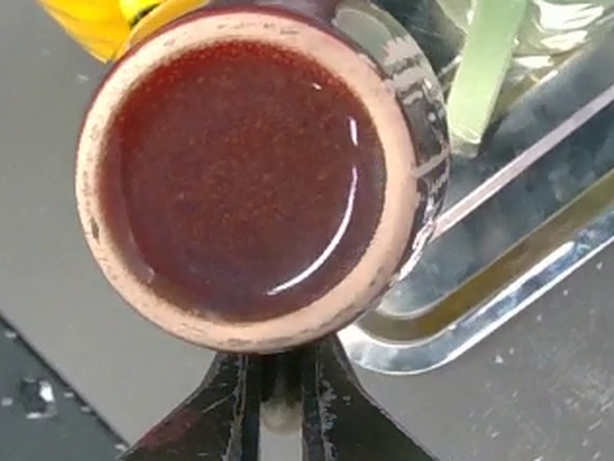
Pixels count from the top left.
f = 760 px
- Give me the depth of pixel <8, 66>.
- roughly 332 mm
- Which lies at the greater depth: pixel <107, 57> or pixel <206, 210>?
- pixel <107, 57>
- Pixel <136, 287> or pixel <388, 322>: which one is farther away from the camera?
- pixel <388, 322>
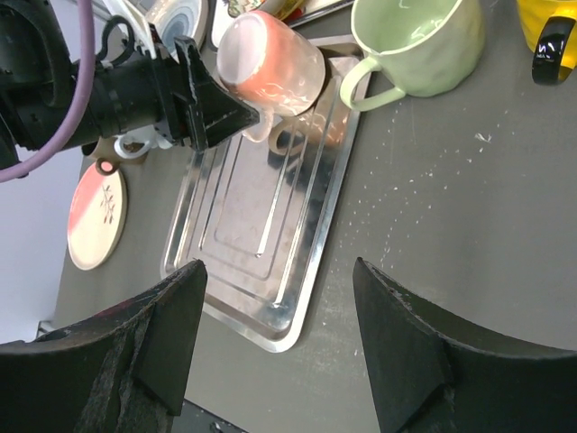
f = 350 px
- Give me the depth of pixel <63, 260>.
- roughly 780 mm
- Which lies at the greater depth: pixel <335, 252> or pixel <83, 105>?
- pixel <335, 252>
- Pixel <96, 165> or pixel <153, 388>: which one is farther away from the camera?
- pixel <96, 165>
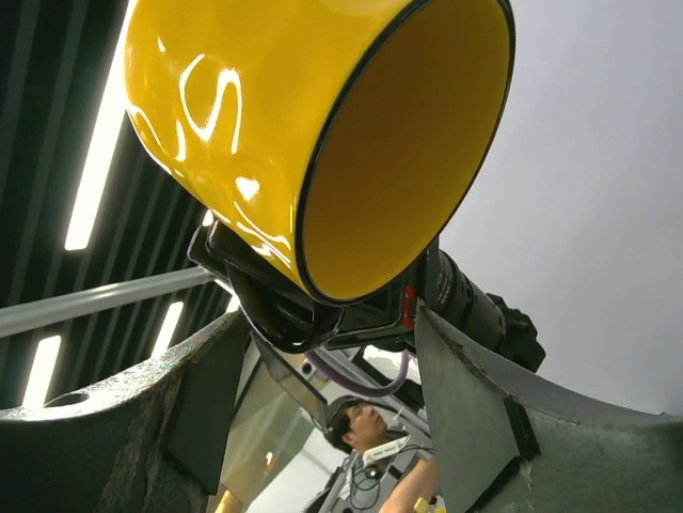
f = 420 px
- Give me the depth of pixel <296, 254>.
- roughly 94 mm
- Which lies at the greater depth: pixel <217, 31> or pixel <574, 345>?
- pixel <574, 345>
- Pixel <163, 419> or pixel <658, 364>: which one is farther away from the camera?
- pixel <658, 364>
